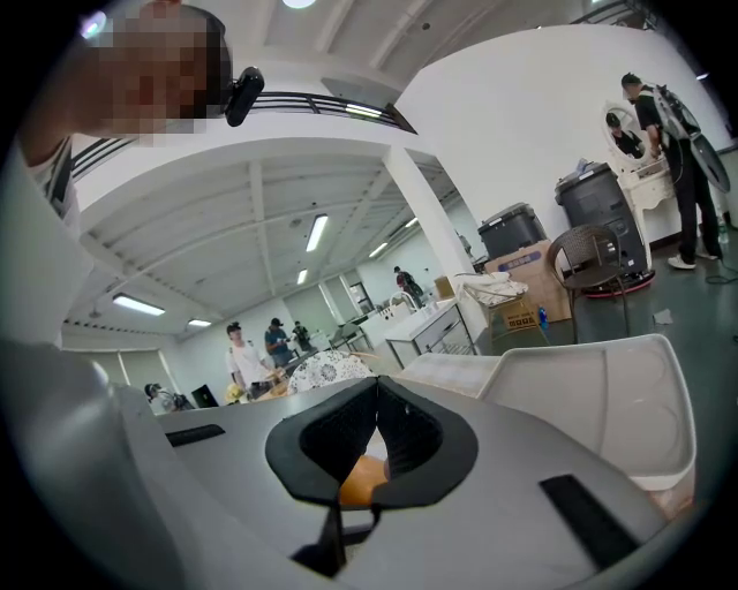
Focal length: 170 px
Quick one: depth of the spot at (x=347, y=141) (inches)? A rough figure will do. 53 in
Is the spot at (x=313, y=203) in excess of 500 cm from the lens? no
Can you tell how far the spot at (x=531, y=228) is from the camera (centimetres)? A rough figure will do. 116 cm
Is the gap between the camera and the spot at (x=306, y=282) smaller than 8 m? yes
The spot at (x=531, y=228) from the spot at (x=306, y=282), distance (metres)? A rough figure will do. 4.69 m
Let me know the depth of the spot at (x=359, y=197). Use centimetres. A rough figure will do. 289 cm
